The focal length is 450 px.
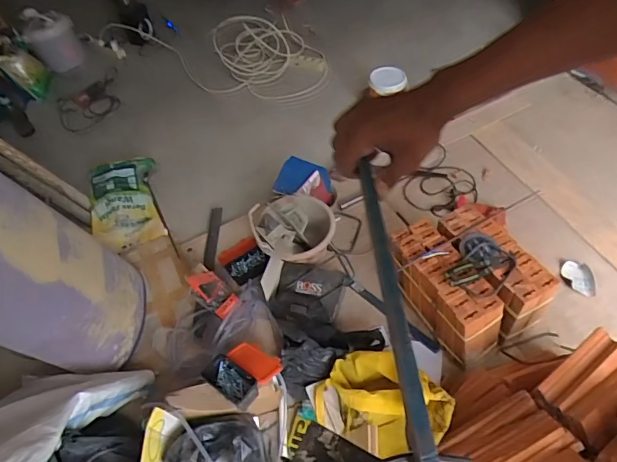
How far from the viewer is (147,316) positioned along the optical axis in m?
1.423

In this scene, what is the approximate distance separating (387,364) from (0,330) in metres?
0.932

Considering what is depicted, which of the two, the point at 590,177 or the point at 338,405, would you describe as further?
the point at 590,177

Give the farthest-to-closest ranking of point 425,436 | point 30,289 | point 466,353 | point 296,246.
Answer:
1. point 296,246
2. point 466,353
3. point 30,289
4. point 425,436

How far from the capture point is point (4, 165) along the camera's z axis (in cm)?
141.4

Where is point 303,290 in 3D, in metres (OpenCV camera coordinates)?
(-0.016, 0.184, 1.397)

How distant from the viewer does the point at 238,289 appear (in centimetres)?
147.2

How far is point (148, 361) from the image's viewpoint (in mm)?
1326

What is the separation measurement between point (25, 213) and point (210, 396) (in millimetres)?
649

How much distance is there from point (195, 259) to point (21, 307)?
1.987ft

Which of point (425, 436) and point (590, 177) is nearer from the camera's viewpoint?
point (425, 436)

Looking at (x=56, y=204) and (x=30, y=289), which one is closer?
(x=30, y=289)

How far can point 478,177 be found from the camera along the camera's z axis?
1697mm

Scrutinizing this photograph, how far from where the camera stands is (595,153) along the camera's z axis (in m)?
1.714

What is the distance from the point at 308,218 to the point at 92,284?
0.659 m

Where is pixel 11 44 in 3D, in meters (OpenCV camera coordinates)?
(-1.408, -0.887, 2.150)

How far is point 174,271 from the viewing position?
1589 millimetres

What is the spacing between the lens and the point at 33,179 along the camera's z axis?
1490 mm

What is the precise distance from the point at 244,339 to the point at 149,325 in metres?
0.317

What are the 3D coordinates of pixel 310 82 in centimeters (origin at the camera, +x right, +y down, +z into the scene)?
(0.8, -70.1, 213.7)

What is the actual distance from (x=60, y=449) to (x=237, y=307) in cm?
55.9

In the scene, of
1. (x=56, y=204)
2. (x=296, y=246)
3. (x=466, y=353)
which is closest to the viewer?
(x=466, y=353)

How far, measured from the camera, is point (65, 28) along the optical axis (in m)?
2.119
